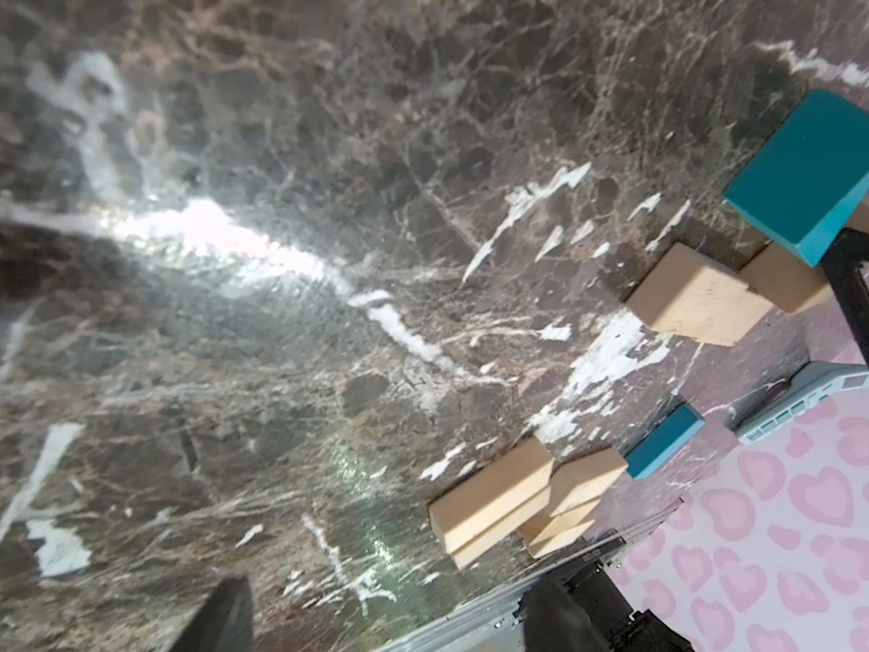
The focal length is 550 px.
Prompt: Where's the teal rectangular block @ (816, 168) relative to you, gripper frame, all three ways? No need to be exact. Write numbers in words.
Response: Fourteen centimetres to the right / four centimetres up / eleven centimetres forward.

